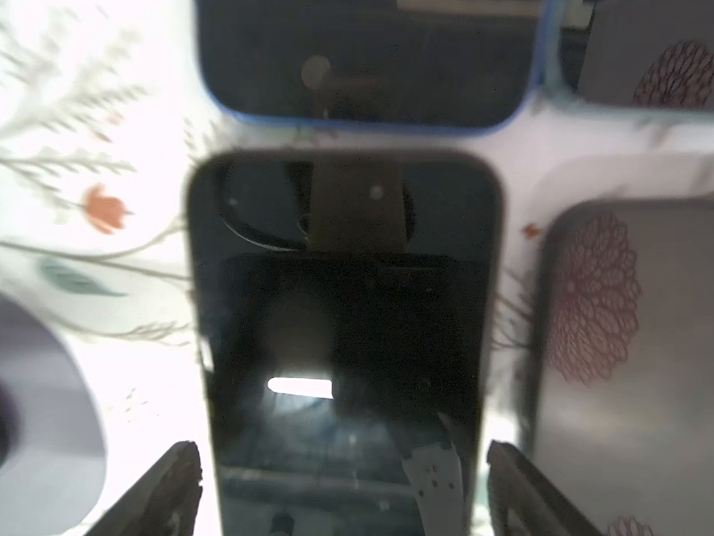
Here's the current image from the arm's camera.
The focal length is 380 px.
The extra depth of the spot at pixel <23, 442> over the spot at pixel <481, 200> is 2.0 cm.
From the lens, the spot at pixel <590, 475> is about 11.3 cm away.
The estimated depth of the spot at pixel <628, 348> from the camera is 10.1 cm.
From the viewpoint of this photo, the spot at pixel <667, 199> is 9.0 cm away.
Measured point to point, the spot at pixel <90, 296> and the spot at pixel <481, 200> are 10.2 cm apart.
The distance from the camera to the spot at pixel <489, 21> is 7.5 cm.
Measured from the camera, the spot at pixel <90, 296> is 9.8 cm away.
